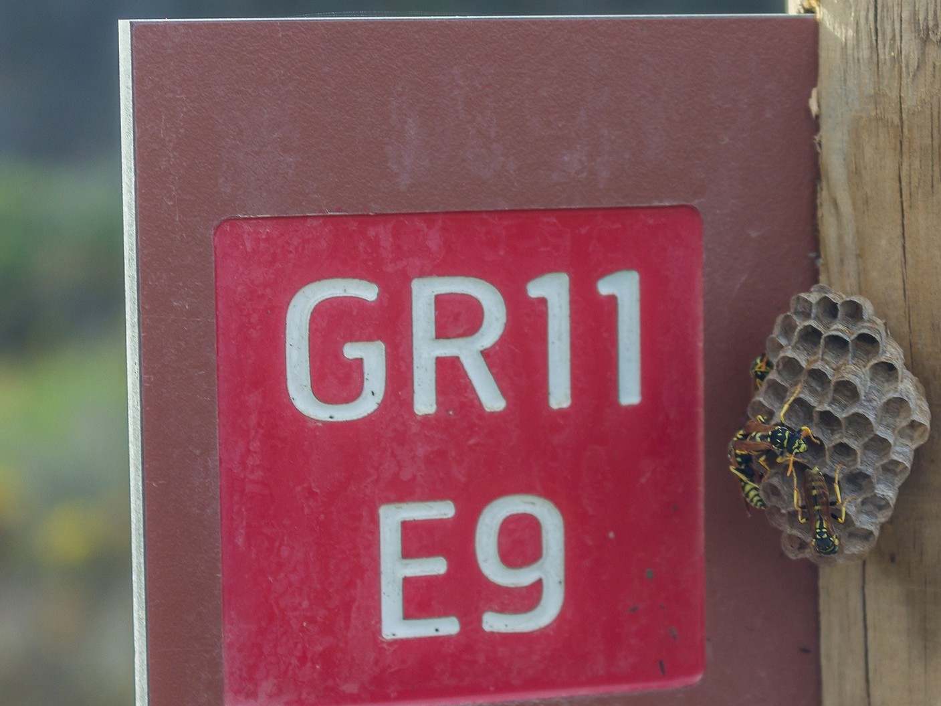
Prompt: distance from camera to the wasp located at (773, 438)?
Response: 15.1 inches

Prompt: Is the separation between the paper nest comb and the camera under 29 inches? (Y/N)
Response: Y

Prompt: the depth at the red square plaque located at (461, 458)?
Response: 15.7 inches

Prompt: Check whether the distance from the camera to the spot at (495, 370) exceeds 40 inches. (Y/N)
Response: N

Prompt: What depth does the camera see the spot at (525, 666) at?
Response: 16.0 inches

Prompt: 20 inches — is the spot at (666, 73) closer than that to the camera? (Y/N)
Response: Y

